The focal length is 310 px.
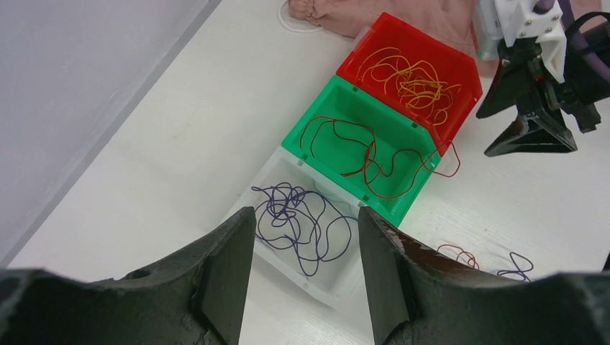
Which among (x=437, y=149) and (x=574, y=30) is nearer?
(x=574, y=30)

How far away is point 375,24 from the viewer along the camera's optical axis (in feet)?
1.412

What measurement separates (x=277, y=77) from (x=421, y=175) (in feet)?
0.883

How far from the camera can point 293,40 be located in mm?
513

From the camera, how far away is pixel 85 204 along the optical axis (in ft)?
1.498

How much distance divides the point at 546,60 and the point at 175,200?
45.3cm

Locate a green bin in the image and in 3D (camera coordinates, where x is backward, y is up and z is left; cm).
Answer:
[309,122], at (-39.7, 6.5, 0.0)

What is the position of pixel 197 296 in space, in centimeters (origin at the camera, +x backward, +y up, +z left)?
(-7.2, -2.9, 2.6)

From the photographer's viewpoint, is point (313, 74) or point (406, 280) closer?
point (406, 280)

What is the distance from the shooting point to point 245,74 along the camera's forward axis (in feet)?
1.643

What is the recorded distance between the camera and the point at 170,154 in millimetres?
471

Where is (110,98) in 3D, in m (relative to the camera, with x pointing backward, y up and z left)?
(-0.477, 0.116, 0.309)

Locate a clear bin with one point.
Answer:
(324,282)

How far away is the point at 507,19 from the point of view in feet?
0.687

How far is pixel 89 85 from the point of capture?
1.427 feet

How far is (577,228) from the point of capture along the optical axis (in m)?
0.425

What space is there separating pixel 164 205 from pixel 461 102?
451mm

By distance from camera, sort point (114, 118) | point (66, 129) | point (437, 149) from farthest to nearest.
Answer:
point (114, 118) → point (66, 129) → point (437, 149)

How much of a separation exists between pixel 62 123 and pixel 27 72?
0.086 meters
